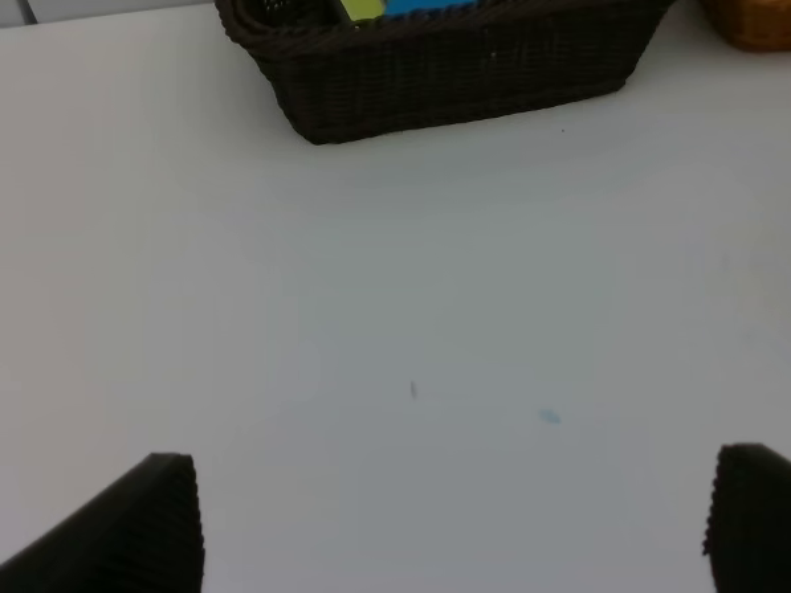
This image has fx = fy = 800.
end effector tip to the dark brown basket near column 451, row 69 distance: 40 centimeters
